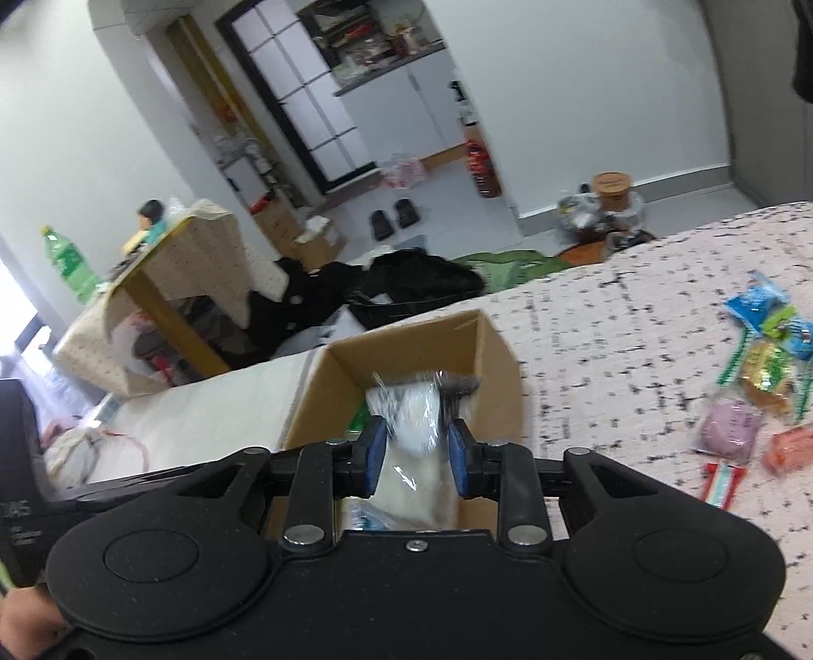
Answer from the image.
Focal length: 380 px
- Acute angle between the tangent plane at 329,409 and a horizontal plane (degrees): 89
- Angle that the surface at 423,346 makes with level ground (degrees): 79
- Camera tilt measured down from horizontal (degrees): 35
